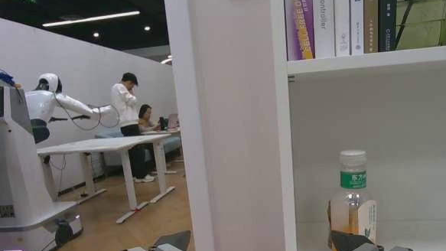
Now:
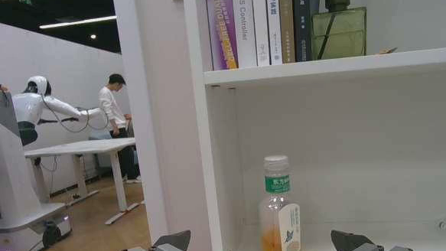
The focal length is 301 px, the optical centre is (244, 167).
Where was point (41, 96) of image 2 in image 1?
[53, 93]
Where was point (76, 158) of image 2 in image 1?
[84, 156]
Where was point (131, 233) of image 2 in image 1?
[144, 232]
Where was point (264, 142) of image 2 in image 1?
[318, 138]
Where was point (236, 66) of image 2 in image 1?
[312, 57]
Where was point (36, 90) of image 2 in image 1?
[47, 88]
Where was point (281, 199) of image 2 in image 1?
[357, 195]
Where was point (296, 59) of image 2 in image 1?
[379, 49]
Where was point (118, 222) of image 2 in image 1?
[129, 221]
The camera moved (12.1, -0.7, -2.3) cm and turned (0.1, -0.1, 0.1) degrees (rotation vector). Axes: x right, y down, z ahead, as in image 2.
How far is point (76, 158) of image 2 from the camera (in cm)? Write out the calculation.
Same point in image 1: (84, 156)
Lens distortion: small
With the camera's turn undone = (84, 156) rotated by (-0.1, 0.1, -0.1) degrees = (85, 157)
Disparity in x = 85 - 76 = 9 px, too small to triangulate
Estimated depth ~ 373.3 cm
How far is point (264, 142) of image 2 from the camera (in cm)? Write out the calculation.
Same point in image 1: (318, 138)
Lens distortion: small
With the camera's turn undone = (318, 138) rotated by (-0.1, 0.1, -0.1) degrees = (318, 138)
Disparity in x = 318 - 264 = 54 px
Pixels from centre = 318 - 244 = 74 px
Depth = (focal length * move right - pixels from centre * move ahead) / disparity = (301 * 12.1 - 74 * (-2.3)) / 54 = (3642.1 - (-170.2)) / 54 = 3812.3 / 54 = 70.6 cm
